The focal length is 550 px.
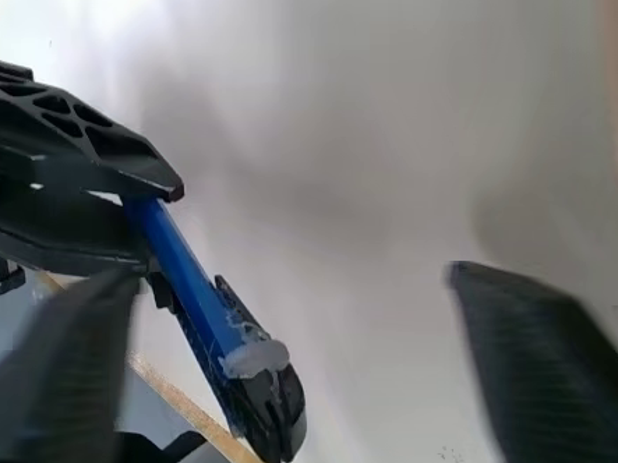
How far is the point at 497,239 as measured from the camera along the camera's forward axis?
11.9cm

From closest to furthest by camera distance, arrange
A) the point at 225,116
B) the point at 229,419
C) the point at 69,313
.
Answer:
the point at 69,313
the point at 229,419
the point at 225,116

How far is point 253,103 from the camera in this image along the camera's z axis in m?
0.174

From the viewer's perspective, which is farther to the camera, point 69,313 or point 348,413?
point 348,413

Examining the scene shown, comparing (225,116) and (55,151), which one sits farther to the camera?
(225,116)

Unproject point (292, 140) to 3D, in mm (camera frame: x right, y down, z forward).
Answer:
(-5, -27, 162)

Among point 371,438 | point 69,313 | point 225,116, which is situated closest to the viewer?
point 69,313

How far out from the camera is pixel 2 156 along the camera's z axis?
4.56 inches

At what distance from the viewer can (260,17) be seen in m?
0.175

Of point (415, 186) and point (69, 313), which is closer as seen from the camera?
point (69, 313)

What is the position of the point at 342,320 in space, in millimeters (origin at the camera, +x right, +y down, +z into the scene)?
(8, 23, 144)

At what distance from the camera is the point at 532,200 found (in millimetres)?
116

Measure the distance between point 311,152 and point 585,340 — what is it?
0.330 feet

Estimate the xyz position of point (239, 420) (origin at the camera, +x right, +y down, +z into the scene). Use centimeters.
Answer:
(-1.3, 3.5, 10.2)

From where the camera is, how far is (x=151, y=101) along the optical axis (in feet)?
0.693

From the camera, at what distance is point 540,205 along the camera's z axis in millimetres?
114

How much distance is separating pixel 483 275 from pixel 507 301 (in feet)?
0.049

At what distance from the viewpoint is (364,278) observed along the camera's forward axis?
14.1 cm

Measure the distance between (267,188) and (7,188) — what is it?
72 mm

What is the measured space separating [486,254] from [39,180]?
9.8 centimetres

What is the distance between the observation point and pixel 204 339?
10.6 centimetres
